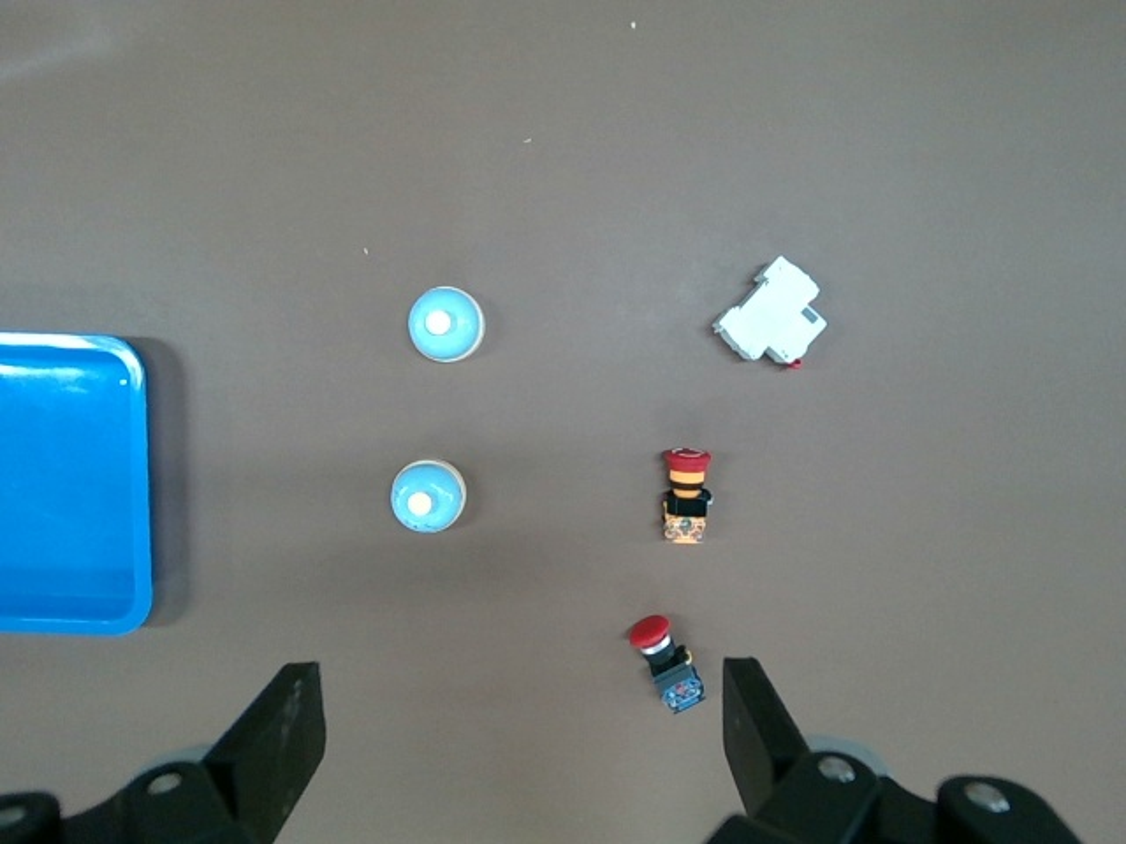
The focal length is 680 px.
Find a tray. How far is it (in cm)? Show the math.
Pixel: (76, 545)
Edge pixels: (76, 336), (76, 633)
Span in the image = 633 − 336 = 297 px
Real span ≈ 26.2 cm
Distance from the camera = focal length × real span ÷ span in the image = 680 × 26.2 ÷ 297 = 60.0 cm
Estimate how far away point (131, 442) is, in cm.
60.1
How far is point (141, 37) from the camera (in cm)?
57.5
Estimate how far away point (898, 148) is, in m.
0.561
